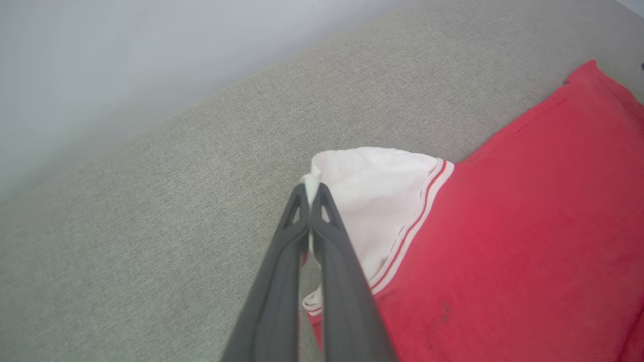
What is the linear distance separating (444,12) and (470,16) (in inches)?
1.42

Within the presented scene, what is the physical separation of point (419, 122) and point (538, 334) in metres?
0.20

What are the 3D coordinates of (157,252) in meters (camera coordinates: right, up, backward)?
(-0.136, -0.066, -0.203)

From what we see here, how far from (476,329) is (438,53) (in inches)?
11.52

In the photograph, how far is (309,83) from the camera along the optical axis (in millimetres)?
283

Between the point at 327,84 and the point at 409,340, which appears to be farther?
the point at 327,84

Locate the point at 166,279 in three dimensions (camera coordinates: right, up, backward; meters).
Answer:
(-0.124, -0.085, -0.194)

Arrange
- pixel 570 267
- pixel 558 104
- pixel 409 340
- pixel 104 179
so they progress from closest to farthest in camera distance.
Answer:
1. pixel 409 340
2. pixel 570 267
3. pixel 104 179
4. pixel 558 104

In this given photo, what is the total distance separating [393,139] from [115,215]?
270mm

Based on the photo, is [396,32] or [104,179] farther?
[396,32]

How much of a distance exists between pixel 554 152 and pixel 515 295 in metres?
0.15

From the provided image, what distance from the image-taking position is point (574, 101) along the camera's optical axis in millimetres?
274

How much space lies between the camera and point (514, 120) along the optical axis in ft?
0.85

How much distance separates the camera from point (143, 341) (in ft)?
0.58

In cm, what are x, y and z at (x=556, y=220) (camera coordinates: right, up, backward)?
(21.6, -4.4, -21.9)

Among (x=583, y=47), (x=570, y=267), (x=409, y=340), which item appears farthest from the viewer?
(x=583, y=47)

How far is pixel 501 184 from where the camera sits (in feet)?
0.75

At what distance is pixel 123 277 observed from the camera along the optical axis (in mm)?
195

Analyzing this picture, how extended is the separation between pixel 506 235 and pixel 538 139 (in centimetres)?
11.5

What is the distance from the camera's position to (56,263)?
201mm

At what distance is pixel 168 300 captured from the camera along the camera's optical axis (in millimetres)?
188

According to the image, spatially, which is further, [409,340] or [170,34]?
[170,34]

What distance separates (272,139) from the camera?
0.818 ft
